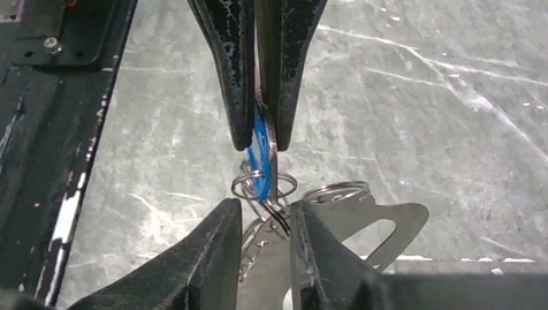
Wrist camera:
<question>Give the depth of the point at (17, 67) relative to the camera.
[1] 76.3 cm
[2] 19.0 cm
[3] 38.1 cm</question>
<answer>[3]</answer>
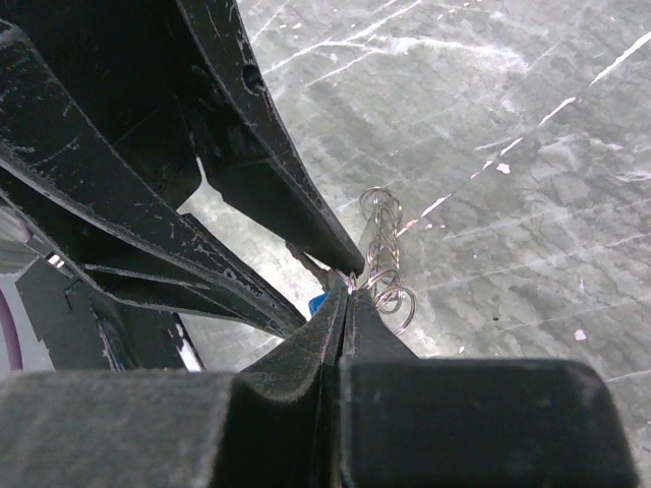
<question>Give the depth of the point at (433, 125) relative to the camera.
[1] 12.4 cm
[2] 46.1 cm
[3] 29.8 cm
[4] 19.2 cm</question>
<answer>[3]</answer>
